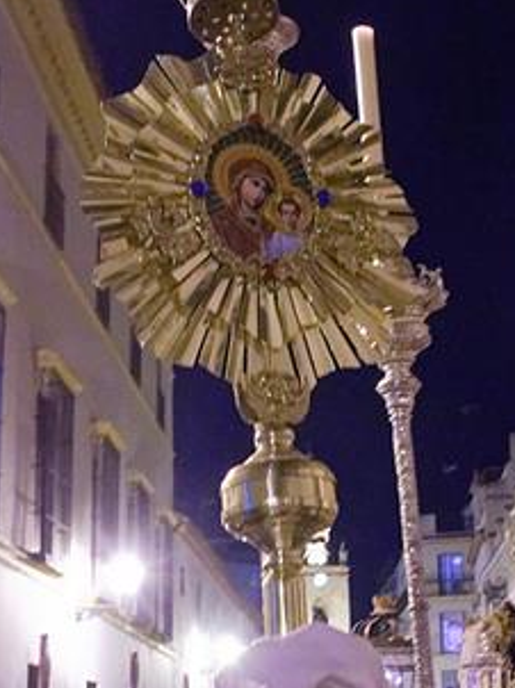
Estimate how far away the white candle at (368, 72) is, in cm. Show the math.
Opposite edges: (361, 24), (370, 129)
Real size ≈ 19.7 cm
Size in the image = √((370 - 361)² + (129 - 24)²) = 105 px
Focal length ≈ 1370 px
Depth = focal length × real size / size in the image = 1370 × 19.7 / 105 = 257.0 cm
